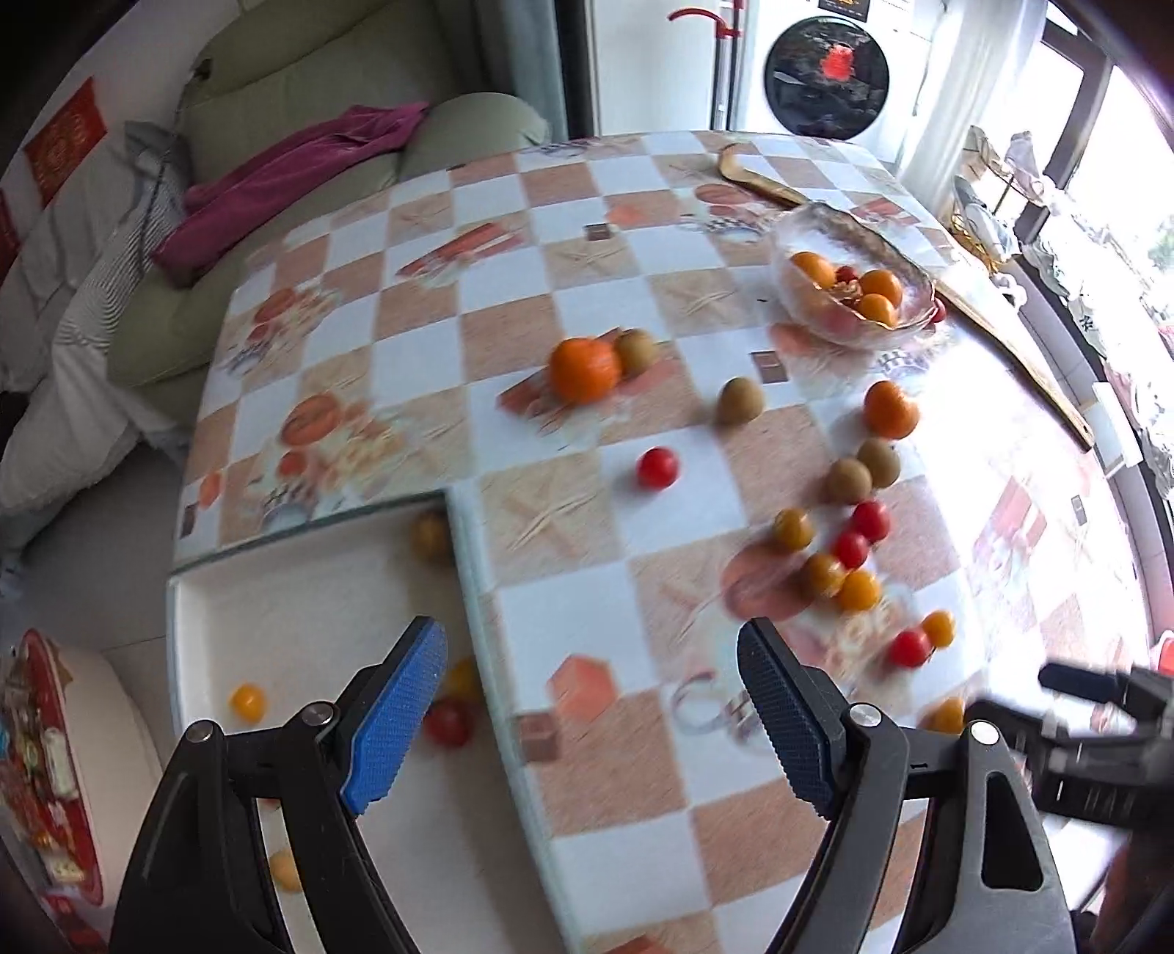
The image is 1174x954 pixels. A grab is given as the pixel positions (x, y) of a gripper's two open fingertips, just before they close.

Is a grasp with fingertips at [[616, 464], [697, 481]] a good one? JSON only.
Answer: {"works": true}

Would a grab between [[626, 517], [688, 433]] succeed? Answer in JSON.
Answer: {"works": true}

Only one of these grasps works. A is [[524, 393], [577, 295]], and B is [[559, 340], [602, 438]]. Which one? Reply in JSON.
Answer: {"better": "B", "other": "slips"}

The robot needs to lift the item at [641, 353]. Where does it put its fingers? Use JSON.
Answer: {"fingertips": [[571, 433], [619, 323]]}

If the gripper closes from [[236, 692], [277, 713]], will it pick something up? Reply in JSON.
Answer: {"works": true}

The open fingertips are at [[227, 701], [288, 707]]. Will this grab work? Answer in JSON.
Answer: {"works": true}

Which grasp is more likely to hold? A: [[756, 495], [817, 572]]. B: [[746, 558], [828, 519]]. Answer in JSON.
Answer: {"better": "B", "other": "blocked"}

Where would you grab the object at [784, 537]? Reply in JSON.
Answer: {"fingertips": [[744, 550], [826, 519]]}

